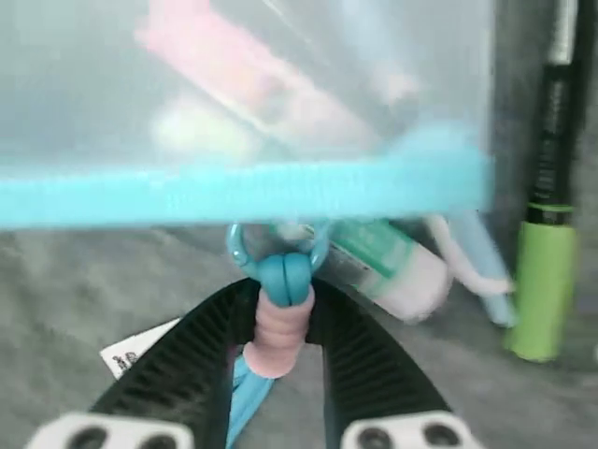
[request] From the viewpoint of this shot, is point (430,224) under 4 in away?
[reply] No
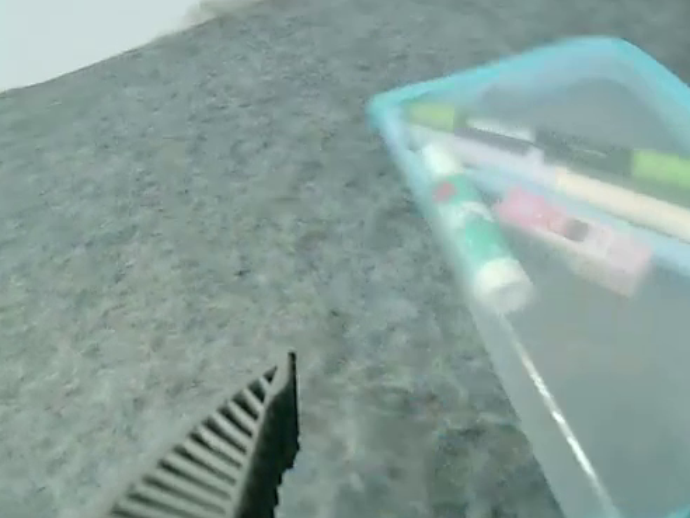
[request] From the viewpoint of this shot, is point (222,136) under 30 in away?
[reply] Yes
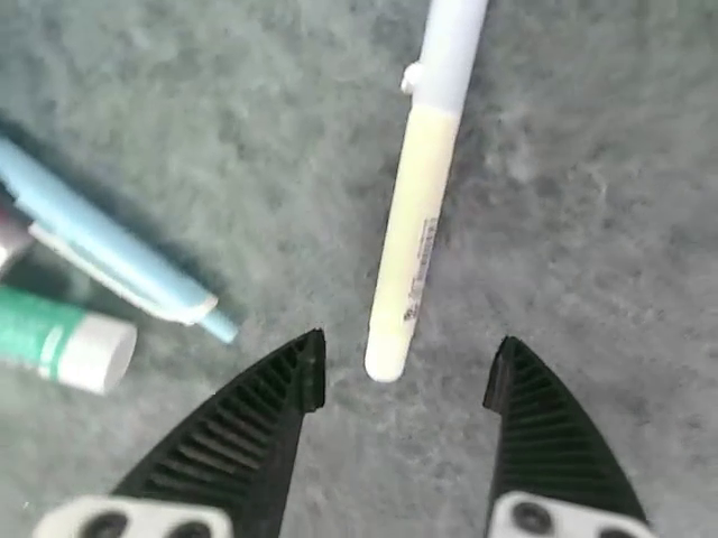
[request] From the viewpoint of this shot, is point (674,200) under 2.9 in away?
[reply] No
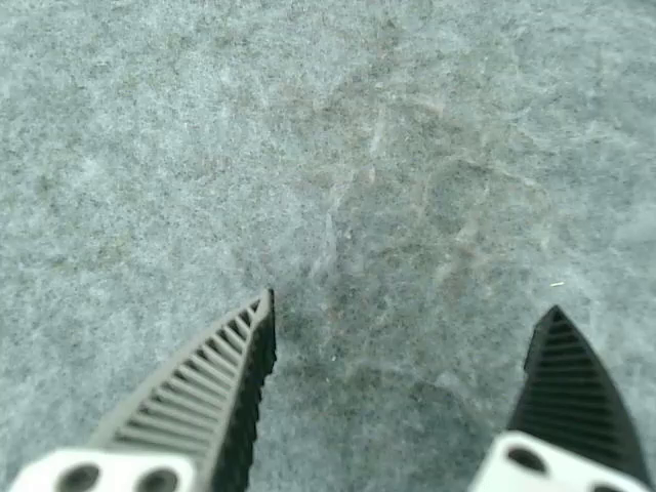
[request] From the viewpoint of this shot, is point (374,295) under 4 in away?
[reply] No
